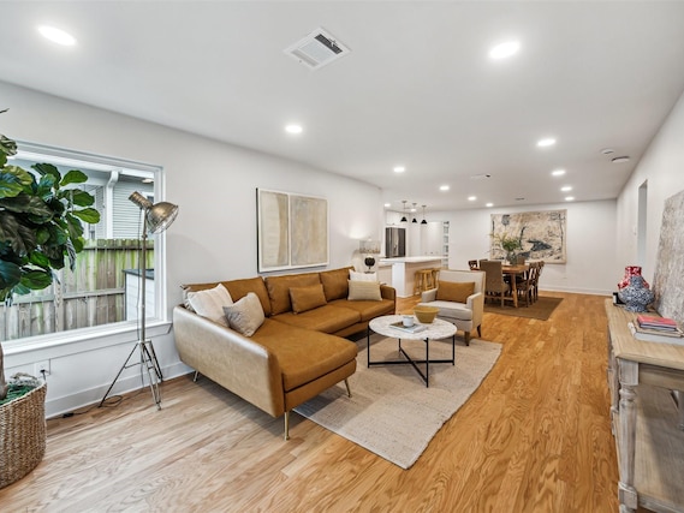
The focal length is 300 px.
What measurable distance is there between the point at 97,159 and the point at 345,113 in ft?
7.28

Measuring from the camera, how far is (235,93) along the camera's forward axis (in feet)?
7.59

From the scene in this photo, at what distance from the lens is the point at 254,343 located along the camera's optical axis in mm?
2101

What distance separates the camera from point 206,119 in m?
2.82

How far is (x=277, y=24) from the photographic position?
1.58 m

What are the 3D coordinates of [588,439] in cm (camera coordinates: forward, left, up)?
(210, -168, -125)

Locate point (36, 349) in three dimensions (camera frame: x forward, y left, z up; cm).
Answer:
(224, 230, -70)

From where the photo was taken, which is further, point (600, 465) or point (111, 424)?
point (111, 424)

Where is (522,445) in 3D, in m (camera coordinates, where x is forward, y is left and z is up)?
(2.05, -1.20, -1.26)

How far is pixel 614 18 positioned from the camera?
1.56 metres

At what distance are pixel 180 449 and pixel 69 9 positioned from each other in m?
2.55

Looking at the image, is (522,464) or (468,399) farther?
(468,399)

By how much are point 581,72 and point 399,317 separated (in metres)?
2.48

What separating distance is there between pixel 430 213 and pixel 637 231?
6.70 meters

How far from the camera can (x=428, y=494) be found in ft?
5.41

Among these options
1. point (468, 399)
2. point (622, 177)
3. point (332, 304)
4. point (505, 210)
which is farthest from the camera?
point (505, 210)

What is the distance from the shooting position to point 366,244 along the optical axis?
17.9ft

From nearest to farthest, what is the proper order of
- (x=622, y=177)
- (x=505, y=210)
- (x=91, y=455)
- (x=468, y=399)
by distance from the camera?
(x=91, y=455), (x=468, y=399), (x=622, y=177), (x=505, y=210)

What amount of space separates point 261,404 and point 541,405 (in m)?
2.25

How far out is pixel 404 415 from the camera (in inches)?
93.2

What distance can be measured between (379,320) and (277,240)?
1715 mm

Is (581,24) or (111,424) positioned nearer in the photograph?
(581,24)

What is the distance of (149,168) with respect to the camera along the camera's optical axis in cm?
297
